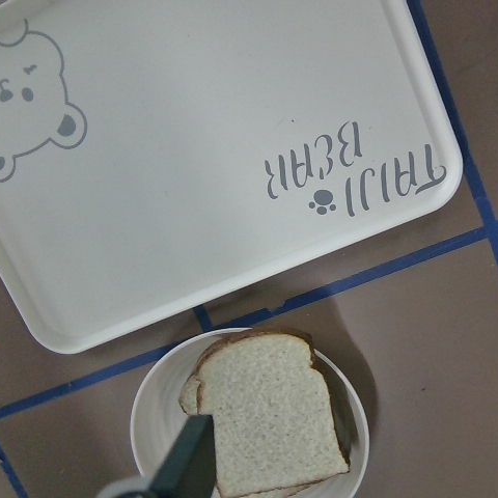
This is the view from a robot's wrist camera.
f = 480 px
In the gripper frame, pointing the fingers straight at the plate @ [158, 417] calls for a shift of 0.153 m to the left and 0.114 m down.
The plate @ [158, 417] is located 0.307 m from the end effector's fingertips.
